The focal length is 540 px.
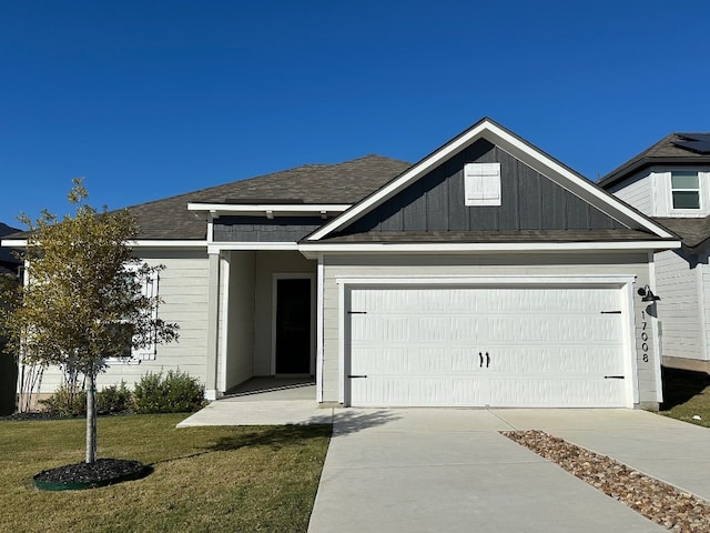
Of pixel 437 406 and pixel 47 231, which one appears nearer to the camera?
pixel 47 231

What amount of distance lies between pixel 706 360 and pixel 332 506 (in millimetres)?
12929

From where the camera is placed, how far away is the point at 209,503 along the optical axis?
4.86 m

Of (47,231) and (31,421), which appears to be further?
(31,421)

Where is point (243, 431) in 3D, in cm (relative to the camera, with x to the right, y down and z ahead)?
(-166, 245, 800)

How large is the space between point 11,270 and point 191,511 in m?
17.1

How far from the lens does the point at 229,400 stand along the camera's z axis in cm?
1053

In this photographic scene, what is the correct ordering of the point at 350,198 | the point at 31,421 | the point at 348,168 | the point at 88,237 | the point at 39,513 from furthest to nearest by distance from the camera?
the point at 348,168
the point at 350,198
the point at 31,421
the point at 88,237
the point at 39,513

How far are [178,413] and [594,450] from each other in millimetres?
6963

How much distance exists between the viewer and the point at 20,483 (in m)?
5.66

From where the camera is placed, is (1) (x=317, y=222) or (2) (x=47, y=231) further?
(1) (x=317, y=222)

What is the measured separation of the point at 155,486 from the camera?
5395 millimetres

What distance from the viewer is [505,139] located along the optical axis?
10125 millimetres

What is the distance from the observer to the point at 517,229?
33.3 feet

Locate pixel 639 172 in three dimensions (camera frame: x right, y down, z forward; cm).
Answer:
(894, -294, 1688)

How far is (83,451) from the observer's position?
7008mm

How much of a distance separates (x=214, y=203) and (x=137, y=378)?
3.98 meters

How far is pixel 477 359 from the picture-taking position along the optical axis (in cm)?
972

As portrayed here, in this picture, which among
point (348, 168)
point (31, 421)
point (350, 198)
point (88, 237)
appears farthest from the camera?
point (348, 168)

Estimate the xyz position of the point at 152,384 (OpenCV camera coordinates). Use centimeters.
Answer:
(-384, 224, 1019)

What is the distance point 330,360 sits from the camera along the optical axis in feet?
31.7

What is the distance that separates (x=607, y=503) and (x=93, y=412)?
5.33 metres

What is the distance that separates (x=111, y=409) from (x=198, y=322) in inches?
91.0
